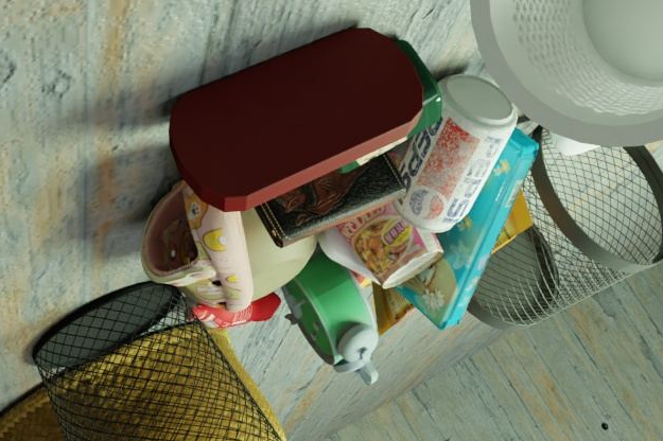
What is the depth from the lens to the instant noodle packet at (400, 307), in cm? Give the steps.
Edges: (376, 311), (526, 202)
Physical size across the line of sight ≈ 21.1 cm
Size in pixels = √((526 - 376)² + (311 - 202)²) = 185 px
Focal length ≈ 970 px
Depth = focal length × physical size / size in pixels = 970 × 21.1 / 185 = 110.6 cm
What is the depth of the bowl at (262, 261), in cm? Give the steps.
Edges: (256, 211), (194, 299)
Physical size across the line of sight ≈ 10.3 cm
Size in pixels = √((256 - 194)² + (299 - 211)²) = 108 px
Depth = focal length × physical size / size in pixels = 970 × 10.3 / 108 = 92.5 cm
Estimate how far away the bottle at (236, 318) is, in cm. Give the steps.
Edges: (194, 314), (281, 302)
Physical size across the line of sight ≈ 9.3 cm
Size in pixels = √((281 - 194)² + (314 - 302)²) = 88 px
Depth = focal length × physical size / size in pixels = 970 × 9.3 / 88 = 102.5 cm
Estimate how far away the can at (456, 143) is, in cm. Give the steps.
Edges: (488, 80), (417, 227)
Physical size across the line of sight ≈ 14.8 cm
Size in pixels = √((488 - 417)² + (227 - 80)²) = 163 px
Depth = focal length × physical size / size in pixels = 970 × 14.8 / 163 = 88.1 cm
